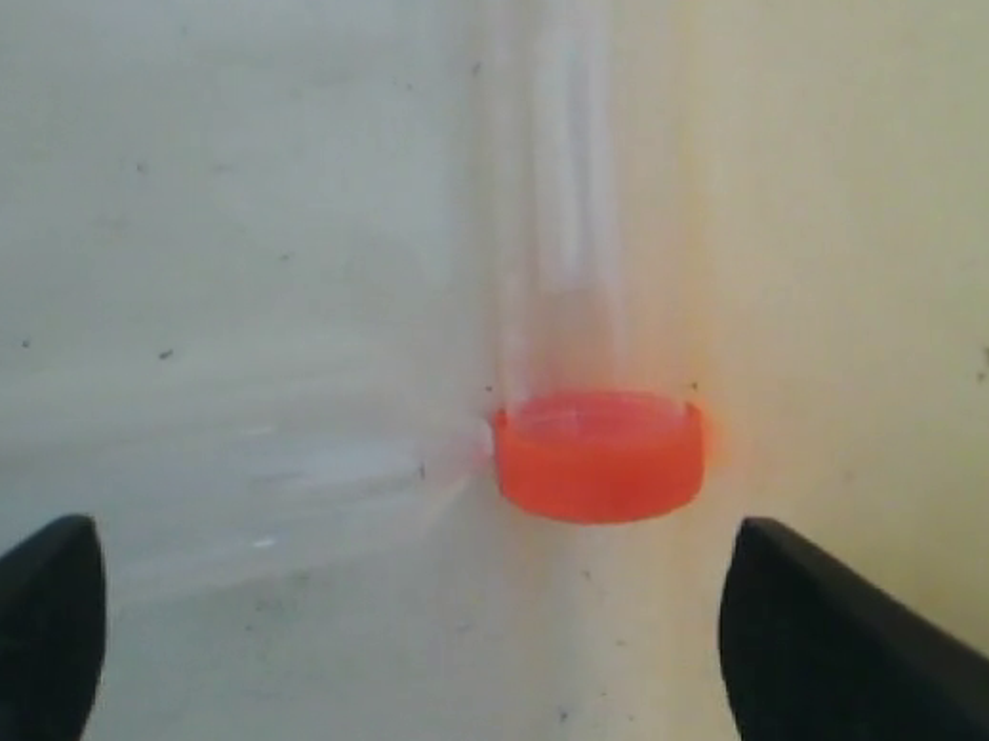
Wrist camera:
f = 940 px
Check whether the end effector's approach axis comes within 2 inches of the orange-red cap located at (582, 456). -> Yes.
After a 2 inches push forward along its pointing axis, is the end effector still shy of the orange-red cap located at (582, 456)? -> No.
